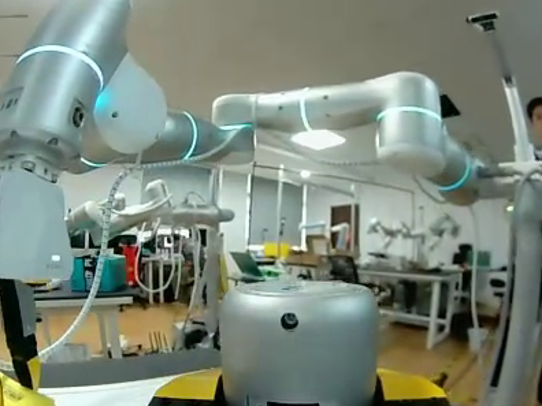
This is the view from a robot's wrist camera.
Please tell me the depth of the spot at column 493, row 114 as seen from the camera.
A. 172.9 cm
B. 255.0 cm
B
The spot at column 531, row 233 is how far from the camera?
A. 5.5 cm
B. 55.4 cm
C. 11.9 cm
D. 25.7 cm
B
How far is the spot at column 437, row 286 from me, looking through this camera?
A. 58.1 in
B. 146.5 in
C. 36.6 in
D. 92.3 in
D
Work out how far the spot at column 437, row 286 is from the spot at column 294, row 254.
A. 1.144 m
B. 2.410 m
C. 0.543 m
B
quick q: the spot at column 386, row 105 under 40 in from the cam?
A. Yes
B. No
A
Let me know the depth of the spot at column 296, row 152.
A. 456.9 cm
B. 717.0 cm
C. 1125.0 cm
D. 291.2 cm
A
